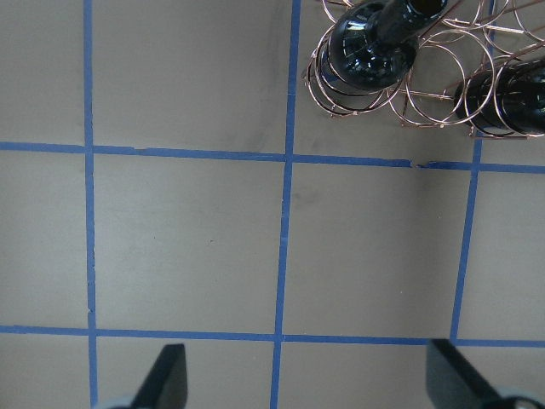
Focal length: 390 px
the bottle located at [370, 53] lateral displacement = 0.060 m right
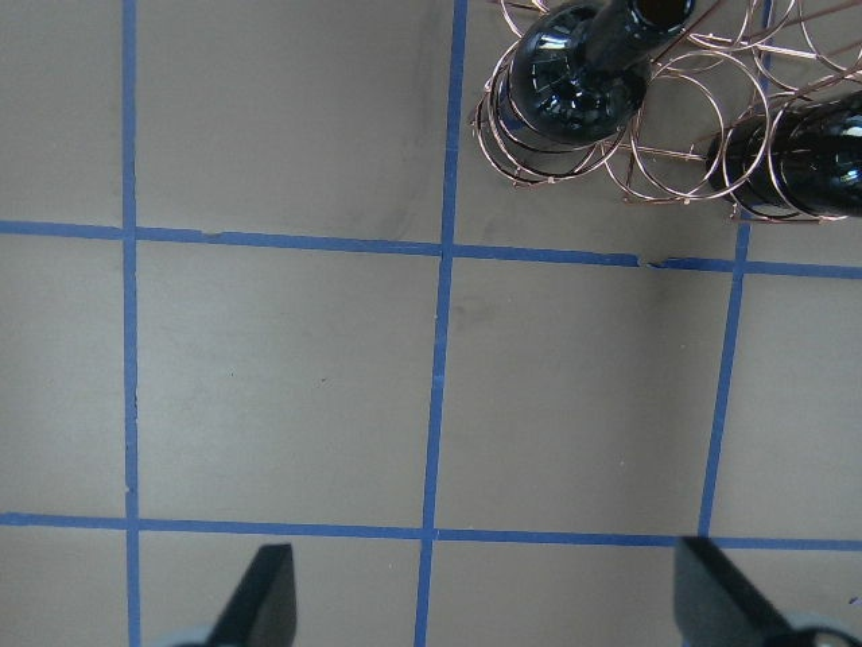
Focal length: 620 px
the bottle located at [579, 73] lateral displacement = 0.056 m right
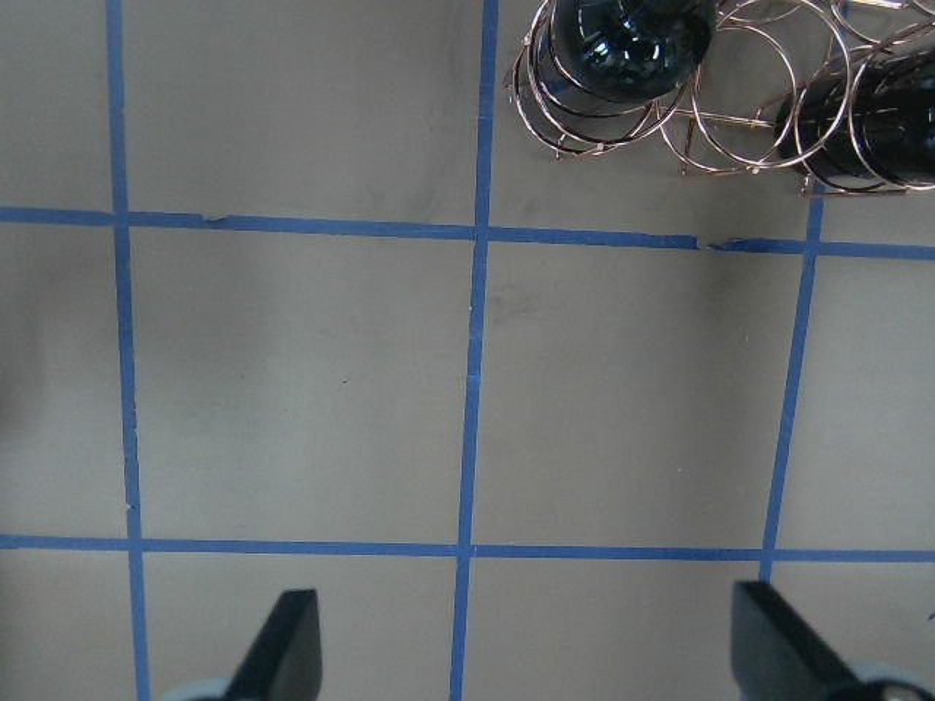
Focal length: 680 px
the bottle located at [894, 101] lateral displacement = 0.198 m right
